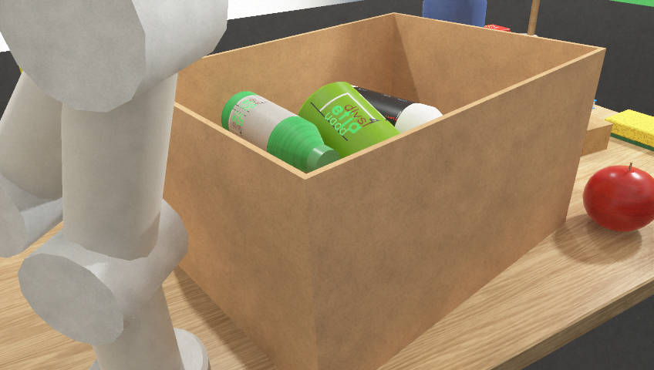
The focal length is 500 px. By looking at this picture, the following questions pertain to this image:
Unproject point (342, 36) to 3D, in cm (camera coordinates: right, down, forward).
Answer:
(2.0, -19.8, 67.0)

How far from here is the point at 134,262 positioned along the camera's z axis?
1.078 ft

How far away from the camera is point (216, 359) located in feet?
1.524

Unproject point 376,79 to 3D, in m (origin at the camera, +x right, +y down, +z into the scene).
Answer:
(0.074, -0.157, 0.743)

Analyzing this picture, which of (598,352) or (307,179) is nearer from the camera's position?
(307,179)

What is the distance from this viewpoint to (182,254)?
0.384 metres

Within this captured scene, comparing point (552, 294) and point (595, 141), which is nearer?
point (552, 294)

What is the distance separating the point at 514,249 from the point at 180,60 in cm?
43.1

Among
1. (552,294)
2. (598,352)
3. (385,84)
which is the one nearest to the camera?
(552,294)

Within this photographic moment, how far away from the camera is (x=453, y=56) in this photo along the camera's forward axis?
2.183 feet

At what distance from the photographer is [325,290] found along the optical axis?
35.6 centimetres

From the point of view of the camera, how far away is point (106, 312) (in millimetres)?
319

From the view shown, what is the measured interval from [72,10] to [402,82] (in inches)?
23.02

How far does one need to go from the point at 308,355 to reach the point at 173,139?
0.733ft

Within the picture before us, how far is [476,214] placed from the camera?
1.527ft

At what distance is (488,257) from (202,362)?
11.72 inches

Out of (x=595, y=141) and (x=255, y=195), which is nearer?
(x=255, y=195)

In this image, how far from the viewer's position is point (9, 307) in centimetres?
53.7

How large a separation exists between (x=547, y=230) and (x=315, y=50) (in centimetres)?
36.4

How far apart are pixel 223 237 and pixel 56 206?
0.136 meters

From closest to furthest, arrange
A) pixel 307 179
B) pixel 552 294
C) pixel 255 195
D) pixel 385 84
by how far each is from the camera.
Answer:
pixel 307 179 < pixel 255 195 < pixel 552 294 < pixel 385 84

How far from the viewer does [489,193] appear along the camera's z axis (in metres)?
0.467

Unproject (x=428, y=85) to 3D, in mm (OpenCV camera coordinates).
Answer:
(145, -143, 716)
